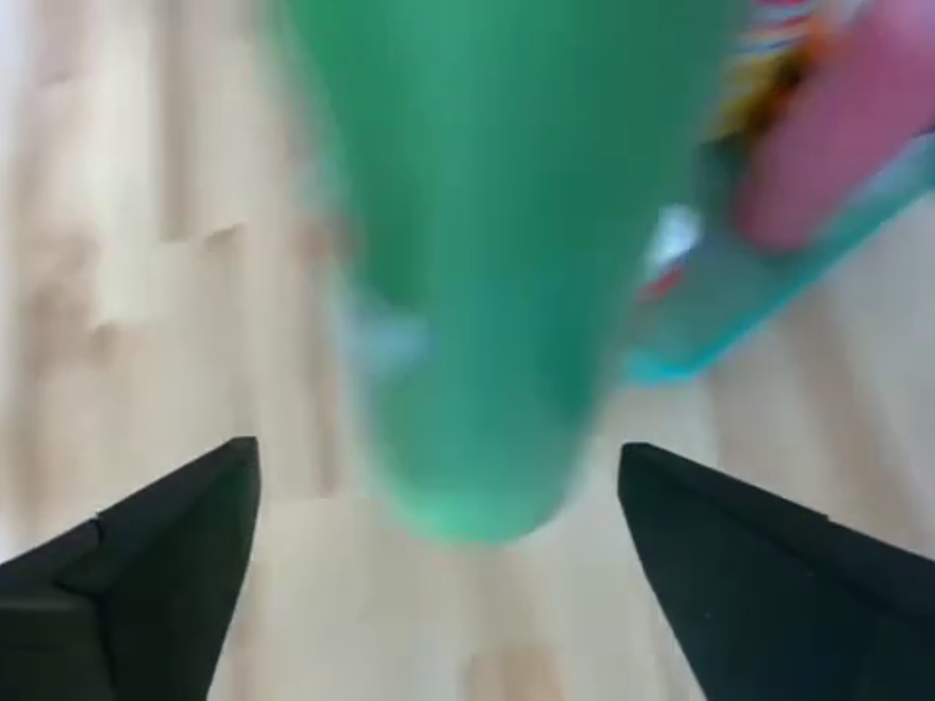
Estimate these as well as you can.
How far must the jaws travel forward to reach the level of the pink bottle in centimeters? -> Approx. 11.6 cm.
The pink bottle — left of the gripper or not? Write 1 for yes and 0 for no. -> 0
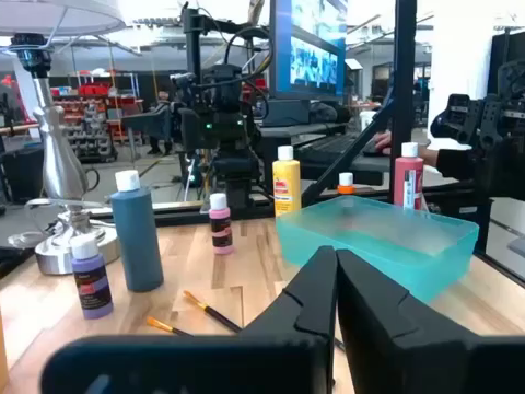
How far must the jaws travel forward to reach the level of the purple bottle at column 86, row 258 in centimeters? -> Approx. 27.3 cm.
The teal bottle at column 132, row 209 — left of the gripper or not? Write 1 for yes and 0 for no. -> 1
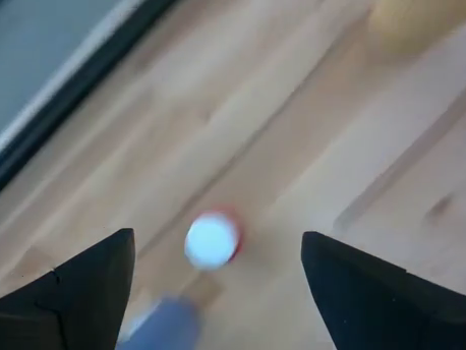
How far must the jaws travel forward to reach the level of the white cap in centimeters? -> Approx. 6.3 cm.
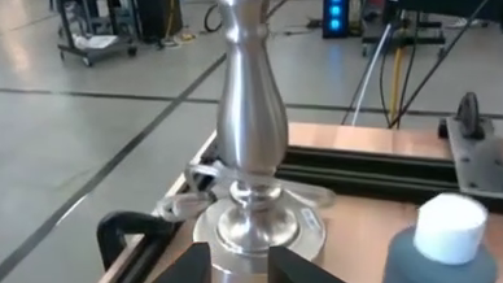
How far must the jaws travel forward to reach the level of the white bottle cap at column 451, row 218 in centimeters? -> Approx. 7.9 cm.
